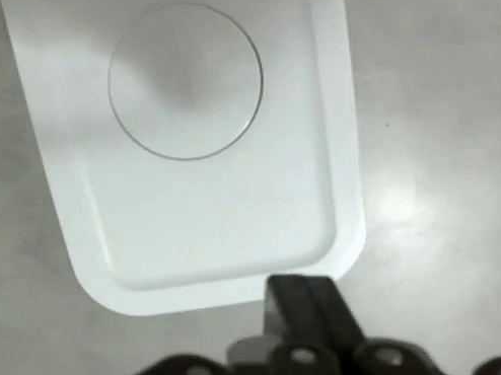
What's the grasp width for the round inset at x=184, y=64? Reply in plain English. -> Around 5.1 cm across.
